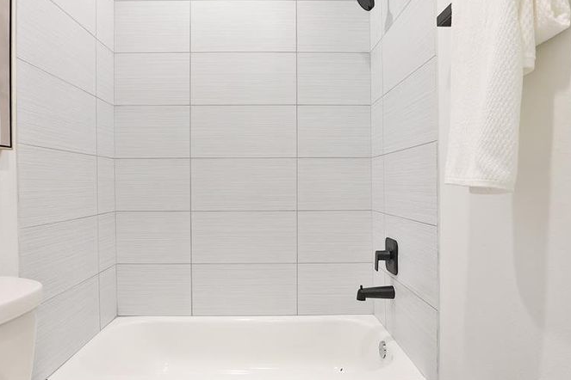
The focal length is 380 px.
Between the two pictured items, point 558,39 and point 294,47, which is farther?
point 294,47

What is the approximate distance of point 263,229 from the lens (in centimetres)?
203

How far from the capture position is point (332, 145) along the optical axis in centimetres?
203

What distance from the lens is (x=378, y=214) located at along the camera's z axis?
1.94 m

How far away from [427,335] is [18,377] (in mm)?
1245

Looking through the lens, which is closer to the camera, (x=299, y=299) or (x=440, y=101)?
(x=440, y=101)

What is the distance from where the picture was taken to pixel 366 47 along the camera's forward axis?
2045 millimetres

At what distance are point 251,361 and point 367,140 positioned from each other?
50.8 inches

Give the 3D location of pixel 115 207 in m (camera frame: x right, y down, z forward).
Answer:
(-0.89, 0.09, 1.98)

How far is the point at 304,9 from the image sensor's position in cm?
203

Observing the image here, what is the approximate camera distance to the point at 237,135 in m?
2.01

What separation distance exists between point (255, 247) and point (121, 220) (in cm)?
72

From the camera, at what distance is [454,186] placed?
118 cm

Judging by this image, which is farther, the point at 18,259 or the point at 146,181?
the point at 146,181

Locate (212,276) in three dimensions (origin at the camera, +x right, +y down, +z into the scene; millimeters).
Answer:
(-389, 459, 2014)

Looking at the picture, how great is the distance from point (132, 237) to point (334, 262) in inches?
42.4

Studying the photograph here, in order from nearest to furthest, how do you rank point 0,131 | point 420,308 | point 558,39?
point 558,39, point 0,131, point 420,308

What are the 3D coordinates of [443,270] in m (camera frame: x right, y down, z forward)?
(0.51, 0.26, 1.25)

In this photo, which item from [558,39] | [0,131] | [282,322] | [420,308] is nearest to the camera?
[558,39]

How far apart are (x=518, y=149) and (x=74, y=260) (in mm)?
1568

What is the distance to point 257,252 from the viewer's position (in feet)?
6.65

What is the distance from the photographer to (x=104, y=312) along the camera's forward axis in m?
1.83

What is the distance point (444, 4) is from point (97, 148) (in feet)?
5.06
